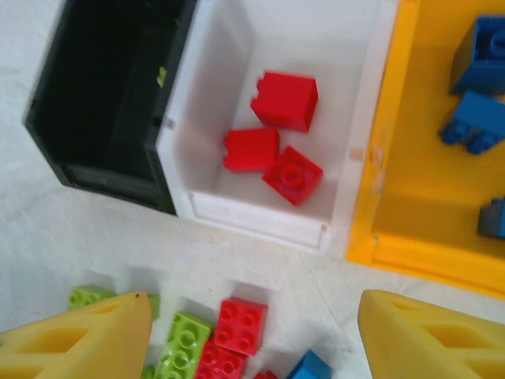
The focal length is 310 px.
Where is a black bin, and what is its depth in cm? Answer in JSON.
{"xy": [97, 108], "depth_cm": 27.8}
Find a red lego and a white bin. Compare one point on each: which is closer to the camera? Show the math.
Red lego: at (293, 175), depth ≈ 22.1 cm
White bin: at (334, 41), depth ≈ 24.9 cm
Comparison: 22.1 < 24.9
Answer: red lego
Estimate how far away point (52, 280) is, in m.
0.296
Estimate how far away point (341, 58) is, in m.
0.246
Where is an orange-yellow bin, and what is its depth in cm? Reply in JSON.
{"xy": [424, 189], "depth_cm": 21.1}
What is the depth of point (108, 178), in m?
0.243
